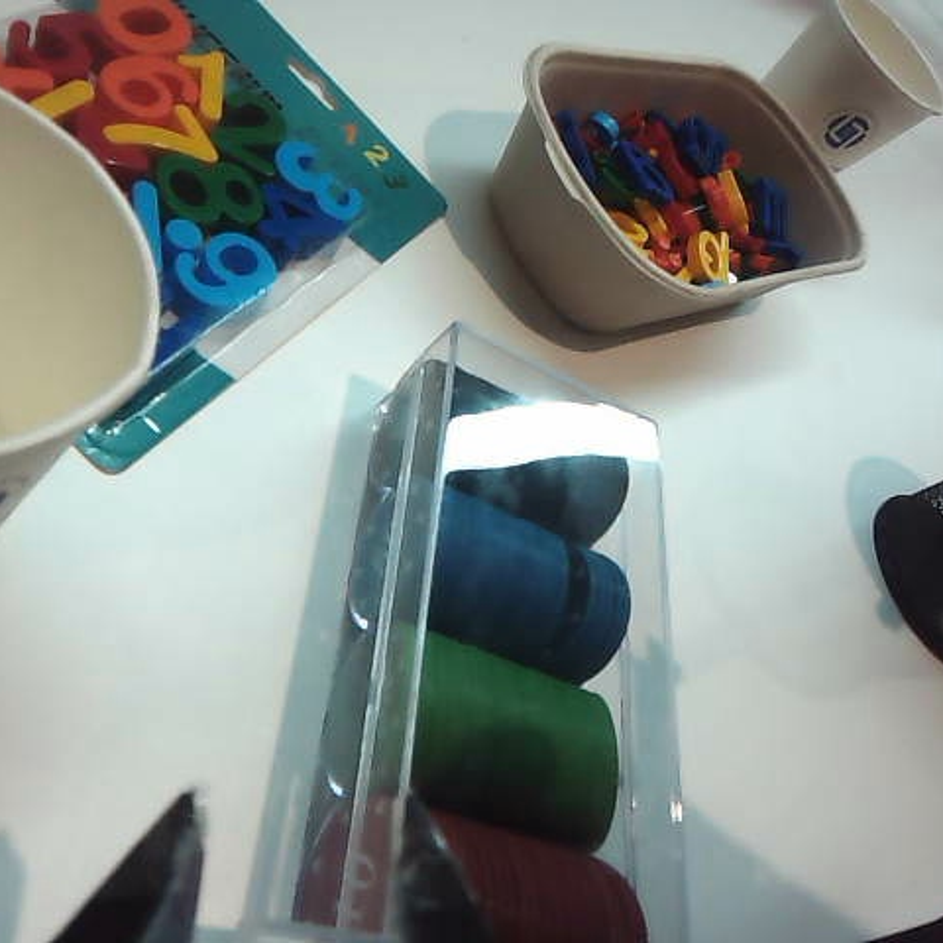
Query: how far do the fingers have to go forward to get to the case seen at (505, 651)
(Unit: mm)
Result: Roughly 105 millimetres ahead of the tips.
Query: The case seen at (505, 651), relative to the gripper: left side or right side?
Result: Right, as far as I can tell.
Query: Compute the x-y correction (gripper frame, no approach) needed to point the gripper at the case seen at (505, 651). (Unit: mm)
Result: Go 38 millimetres right and 64 millimetres down.
